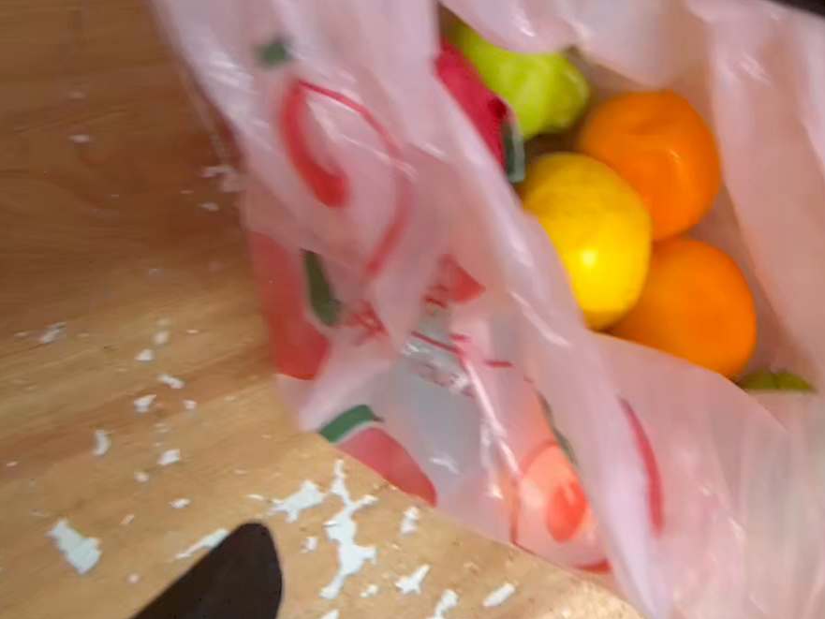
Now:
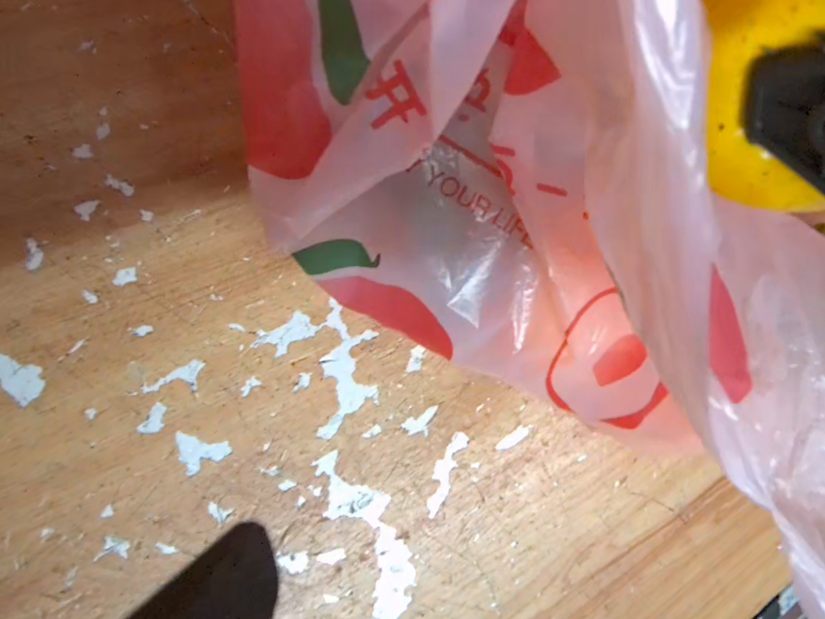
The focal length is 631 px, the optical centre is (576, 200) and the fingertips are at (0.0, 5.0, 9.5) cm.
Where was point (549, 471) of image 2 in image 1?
out of view
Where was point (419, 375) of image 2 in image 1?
[412, 535]
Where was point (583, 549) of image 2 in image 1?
out of view
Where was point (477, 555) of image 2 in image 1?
out of view
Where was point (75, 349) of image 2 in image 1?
[126, 522]
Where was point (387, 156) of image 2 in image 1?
[369, 361]
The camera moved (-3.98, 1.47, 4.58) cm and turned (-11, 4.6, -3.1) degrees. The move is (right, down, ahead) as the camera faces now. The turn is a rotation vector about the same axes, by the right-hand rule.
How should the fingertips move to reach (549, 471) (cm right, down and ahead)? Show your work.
In image 1: out of view, so can't triangulate
Depth ≈ 27.1 cm
Right of the camera ≈ -1.2 cm
Down from the camera ≈ 10.9 cm
From the fingertips = (right, down, depth) - fingertips = (-1.2, 10.9, 27.1) - (0.0, 5.0, 9.5) = (-1.2, 5.9, 17.6) cm
If I closed now, would that point be between the fingertips? no
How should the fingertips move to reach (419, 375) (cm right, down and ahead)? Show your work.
In image 1: (412, 535)
Lens distortion: small
Corrected for the turn = (412, 535) rotated by (11, -4.6, 3.1) degrees = (358, 389)
Shift in x = 358 - 419 = -61 px
Pixels from centre = 358 - 576 = -218 px
Depth = (focal length × move right - pixels from centre × move ahead) / shift = (631 × (-3.98) - (-218) × 4.58) / (-61) = (-2511.38 - (-998.44)) / (-61) = -1512.94 / (-61) = 24.8 cm
Right of the camera ≈ -6.2 cm
Down from the camera ≈ 6.5 cm
From the fingertips = (right, down, depth) - fingertips = (-6.2, 6.5, 24.8) - (0.0, 5.0, 9.5) = (-6.2, 1.5, 15.3) cm
If I closed now, would that point be between the fingertips? no
